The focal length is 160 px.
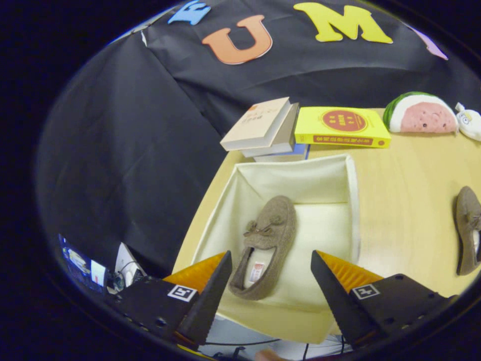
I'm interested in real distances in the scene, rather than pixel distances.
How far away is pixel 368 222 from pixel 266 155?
1.108 ft

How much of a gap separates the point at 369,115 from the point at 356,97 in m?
0.26

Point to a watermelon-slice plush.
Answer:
(420, 115)

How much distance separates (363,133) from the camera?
308mm

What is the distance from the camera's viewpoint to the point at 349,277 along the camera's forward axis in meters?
0.07

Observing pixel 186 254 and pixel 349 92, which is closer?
pixel 186 254

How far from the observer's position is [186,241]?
42.8 cm

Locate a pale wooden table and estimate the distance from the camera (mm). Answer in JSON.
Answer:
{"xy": [412, 199], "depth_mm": 180}

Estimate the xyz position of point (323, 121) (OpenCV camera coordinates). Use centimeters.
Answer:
(22.7, -19.9, 38.8)

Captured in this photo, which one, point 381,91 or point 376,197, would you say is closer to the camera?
point 376,197

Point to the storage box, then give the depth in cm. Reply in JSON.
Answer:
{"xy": [351, 199], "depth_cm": 13.7}

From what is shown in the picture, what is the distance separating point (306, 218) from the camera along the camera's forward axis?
0.30m

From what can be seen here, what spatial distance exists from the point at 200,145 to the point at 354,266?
95.2 centimetres

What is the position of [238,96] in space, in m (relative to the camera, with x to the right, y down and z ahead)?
(-0.037, -0.503, 0.739)

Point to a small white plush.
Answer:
[473,126]

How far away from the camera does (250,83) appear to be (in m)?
0.66

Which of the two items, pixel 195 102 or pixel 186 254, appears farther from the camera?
pixel 195 102

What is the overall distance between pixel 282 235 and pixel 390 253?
207mm

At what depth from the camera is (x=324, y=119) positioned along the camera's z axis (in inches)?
15.33

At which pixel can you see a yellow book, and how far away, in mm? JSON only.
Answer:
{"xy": [341, 128], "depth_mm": 346}

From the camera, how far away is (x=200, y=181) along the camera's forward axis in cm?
95.6

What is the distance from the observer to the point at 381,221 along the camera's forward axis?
8.07 inches
